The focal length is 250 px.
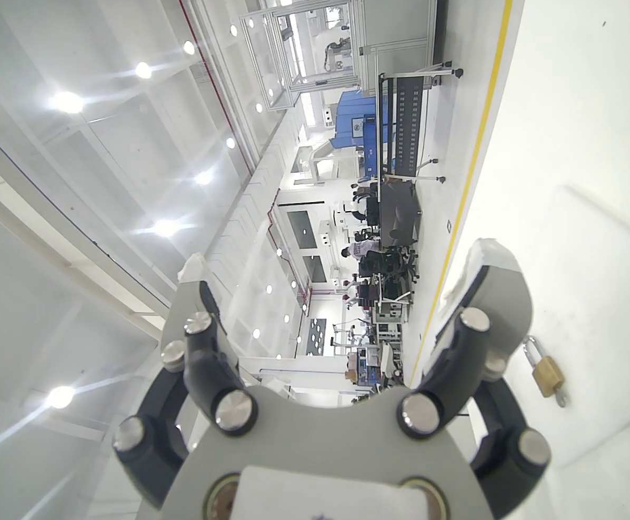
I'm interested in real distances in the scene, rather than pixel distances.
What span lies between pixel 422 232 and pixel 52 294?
15.895 ft

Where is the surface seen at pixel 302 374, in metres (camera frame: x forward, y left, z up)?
(5.371, 0.238, -2.363)

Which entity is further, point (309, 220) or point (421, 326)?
point (309, 220)

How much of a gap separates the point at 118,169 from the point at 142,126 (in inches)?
26.48

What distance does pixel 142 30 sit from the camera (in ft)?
9.257

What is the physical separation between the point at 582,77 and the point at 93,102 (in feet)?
12.732

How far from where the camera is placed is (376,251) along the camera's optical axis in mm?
4656

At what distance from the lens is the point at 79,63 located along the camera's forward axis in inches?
91.33

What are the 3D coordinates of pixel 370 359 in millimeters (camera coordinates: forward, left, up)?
(5316, -1178, -2037)

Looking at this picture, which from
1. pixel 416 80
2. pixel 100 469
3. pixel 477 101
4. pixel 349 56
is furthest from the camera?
pixel 100 469

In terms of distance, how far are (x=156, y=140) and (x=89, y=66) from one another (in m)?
1.011

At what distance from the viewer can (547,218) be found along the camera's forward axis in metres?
0.301

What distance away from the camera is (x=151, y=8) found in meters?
2.858

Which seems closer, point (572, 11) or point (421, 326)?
point (572, 11)

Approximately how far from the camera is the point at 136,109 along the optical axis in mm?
2904

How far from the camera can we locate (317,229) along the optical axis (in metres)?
6.014

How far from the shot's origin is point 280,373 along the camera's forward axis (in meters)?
5.381

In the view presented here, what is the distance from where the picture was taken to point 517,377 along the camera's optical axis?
395 mm

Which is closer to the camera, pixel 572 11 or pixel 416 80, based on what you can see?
pixel 572 11

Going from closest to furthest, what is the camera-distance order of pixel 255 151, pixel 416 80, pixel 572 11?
pixel 572 11 → pixel 416 80 → pixel 255 151

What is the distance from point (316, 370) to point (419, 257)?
3.087 m

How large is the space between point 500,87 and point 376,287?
12.379ft

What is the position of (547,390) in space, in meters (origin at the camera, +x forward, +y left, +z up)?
(0.298, -0.287, -0.162)
